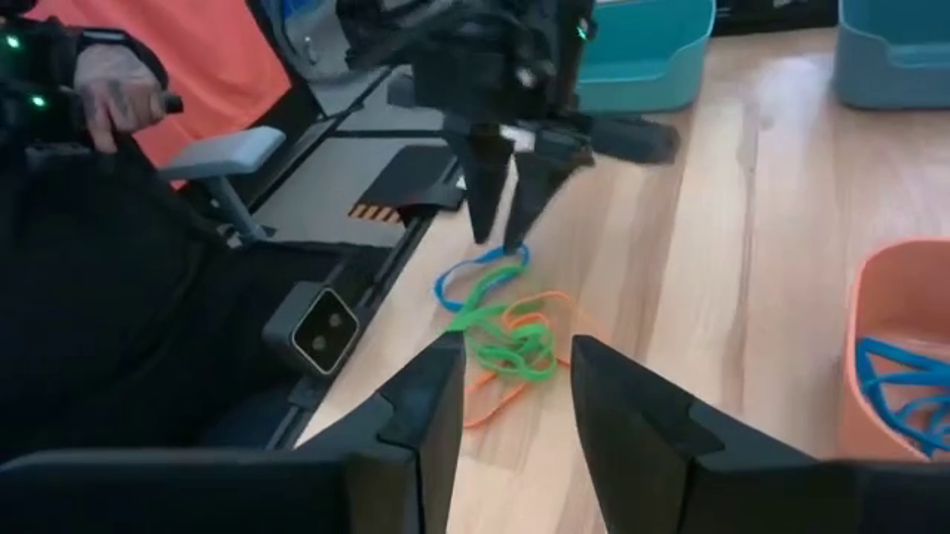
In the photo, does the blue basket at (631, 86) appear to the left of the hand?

No.

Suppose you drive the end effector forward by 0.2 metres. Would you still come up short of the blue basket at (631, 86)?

Yes.

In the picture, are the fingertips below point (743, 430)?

No.

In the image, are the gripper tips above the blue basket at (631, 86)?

No.

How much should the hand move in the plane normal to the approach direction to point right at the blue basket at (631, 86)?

Right: 0.117 metres; up: 0.059 metres.

